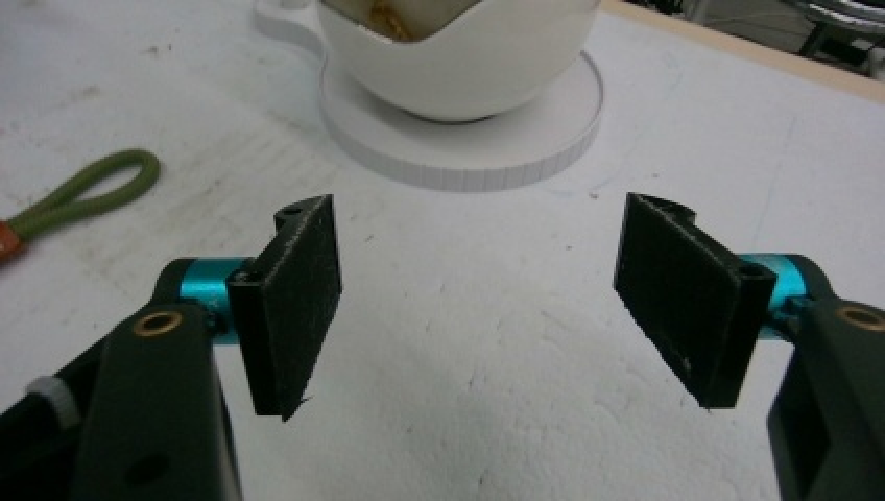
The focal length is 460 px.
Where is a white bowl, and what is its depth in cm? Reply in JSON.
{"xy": [460, 76], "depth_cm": 19.2}
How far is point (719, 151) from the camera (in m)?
0.252
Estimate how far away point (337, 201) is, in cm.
22.1
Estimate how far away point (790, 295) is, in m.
0.081
